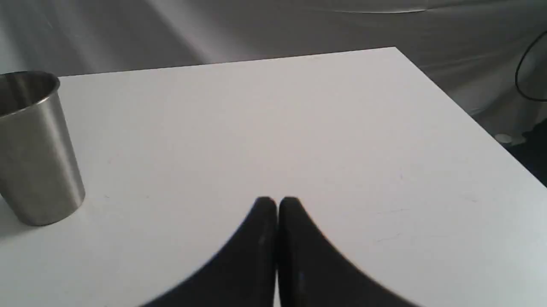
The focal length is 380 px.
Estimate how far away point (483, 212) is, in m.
0.374
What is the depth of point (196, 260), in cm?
31.9
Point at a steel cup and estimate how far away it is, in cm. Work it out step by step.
Position in the image: (36, 150)
Endpoints: (14, 72), (49, 223)
Size in pixels = √((49 - 14)² + (223 - 72)²) = 155 px
Physical size ≈ 14.2 cm
Distance from the camera = focal length · physical size / size in pixels = 380 · 14.2 / 155 = 34.8 cm
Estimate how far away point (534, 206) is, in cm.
38.1
